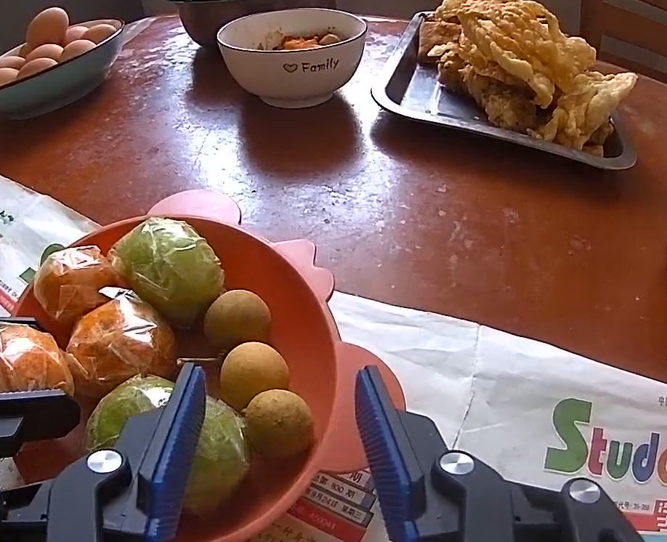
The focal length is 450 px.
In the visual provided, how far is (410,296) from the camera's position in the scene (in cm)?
20.8

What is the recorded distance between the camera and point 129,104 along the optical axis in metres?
0.35

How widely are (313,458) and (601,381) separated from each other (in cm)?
12.7

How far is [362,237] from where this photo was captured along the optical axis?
23.4cm

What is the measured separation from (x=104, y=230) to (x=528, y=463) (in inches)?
8.43

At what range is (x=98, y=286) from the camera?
0.16 m

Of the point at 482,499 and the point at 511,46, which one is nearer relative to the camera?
the point at 482,499

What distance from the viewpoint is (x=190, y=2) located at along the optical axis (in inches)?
13.61

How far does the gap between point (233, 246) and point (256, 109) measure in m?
0.18

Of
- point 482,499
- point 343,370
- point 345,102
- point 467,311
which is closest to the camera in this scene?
point 482,499

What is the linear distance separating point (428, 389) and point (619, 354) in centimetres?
10.3

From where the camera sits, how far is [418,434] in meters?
0.09

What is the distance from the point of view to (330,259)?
22.4 cm

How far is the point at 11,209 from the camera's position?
245 mm

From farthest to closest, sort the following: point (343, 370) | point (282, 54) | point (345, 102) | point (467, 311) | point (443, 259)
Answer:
point (345, 102) → point (282, 54) → point (443, 259) → point (467, 311) → point (343, 370)

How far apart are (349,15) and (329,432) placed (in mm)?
325

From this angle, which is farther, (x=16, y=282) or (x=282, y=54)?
(x=282, y=54)

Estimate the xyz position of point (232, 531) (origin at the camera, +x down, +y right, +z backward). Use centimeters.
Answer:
(7.7, -2.7, -11.3)

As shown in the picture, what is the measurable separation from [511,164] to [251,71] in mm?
191

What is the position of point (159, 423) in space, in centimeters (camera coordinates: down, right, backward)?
(3.4, -3.8, -9.0)

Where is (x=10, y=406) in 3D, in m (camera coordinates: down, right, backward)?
(0.041, -0.093, -0.101)

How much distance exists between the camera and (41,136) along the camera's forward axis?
32.5 centimetres

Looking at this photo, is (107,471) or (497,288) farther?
(497,288)
